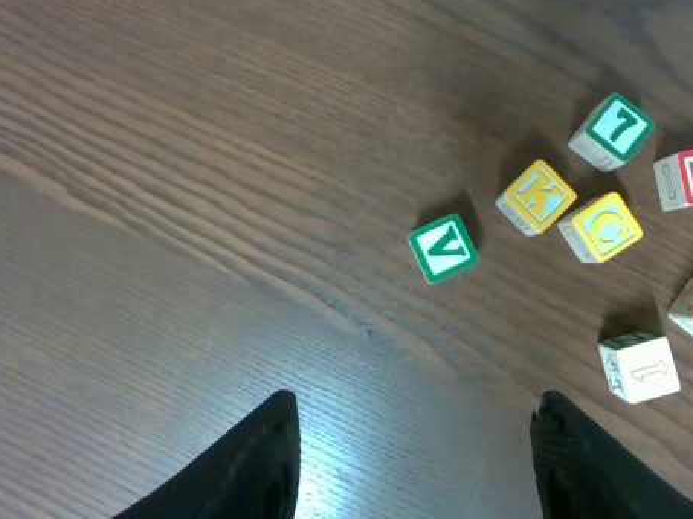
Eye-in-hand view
Can I get the width of the yellow-faced cube @ x=536, y=199?
Answer:
1.3 in
